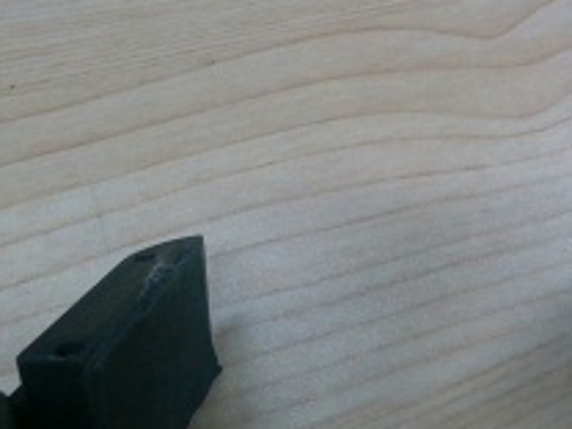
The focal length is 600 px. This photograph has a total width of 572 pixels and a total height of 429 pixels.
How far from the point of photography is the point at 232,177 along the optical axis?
0.125m

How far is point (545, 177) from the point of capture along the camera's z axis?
0.389 feet

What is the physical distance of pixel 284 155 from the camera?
0.127 meters

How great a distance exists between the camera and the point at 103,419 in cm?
6.5

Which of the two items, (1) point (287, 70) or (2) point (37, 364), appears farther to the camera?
(1) point (287, 70)

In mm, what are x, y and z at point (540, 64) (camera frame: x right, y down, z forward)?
(59, -35, 135)

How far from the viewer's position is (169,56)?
14.4cm

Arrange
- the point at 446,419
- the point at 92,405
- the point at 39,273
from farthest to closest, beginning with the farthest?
the point at 39,273
the point at 446,419
the point at 92,405

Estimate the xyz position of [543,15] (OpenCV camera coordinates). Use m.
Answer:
(0.064, -0.049, 0.144)

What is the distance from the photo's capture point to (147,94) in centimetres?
13.8

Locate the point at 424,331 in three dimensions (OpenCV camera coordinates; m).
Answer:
(0.025, 0.021, 0.104)

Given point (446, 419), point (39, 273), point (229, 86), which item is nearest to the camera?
point (446, 419)

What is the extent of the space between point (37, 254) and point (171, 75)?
1.93 inches

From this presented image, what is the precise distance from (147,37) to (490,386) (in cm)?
11.0

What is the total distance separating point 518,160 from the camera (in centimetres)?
12.1

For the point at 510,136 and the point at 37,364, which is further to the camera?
the point at 510,136

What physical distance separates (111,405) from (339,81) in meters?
0.092

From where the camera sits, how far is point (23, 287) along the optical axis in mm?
116

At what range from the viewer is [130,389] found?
70mm

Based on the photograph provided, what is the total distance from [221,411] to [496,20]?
0.110 metres

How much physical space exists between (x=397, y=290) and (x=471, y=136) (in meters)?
0.040

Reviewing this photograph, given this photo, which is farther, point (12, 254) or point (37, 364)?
point (12, 254)
